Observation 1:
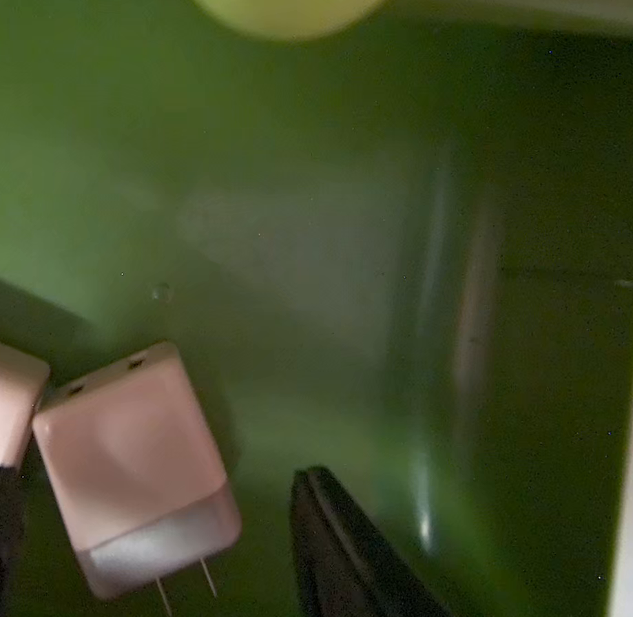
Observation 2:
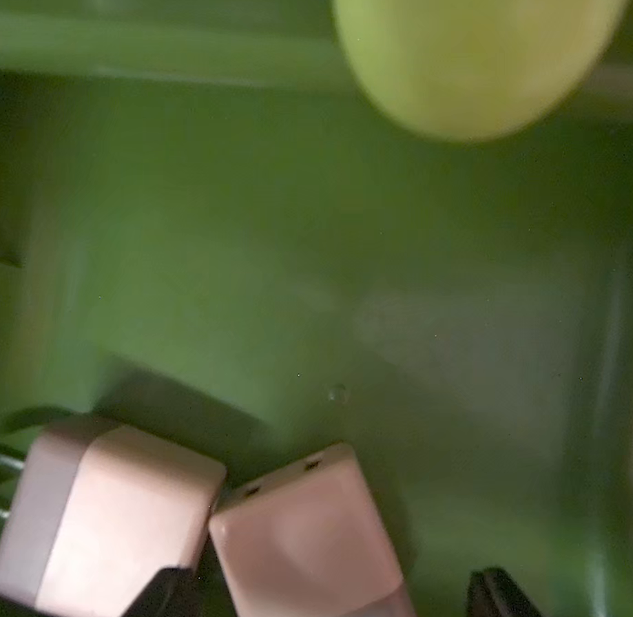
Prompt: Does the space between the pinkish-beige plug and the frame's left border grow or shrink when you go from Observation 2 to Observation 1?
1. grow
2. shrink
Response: 2.

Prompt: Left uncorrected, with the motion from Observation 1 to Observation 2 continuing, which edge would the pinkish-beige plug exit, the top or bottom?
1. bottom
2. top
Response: 1.

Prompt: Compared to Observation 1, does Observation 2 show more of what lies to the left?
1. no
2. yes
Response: 2.

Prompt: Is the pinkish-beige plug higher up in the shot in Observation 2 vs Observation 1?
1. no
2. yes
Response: 1.

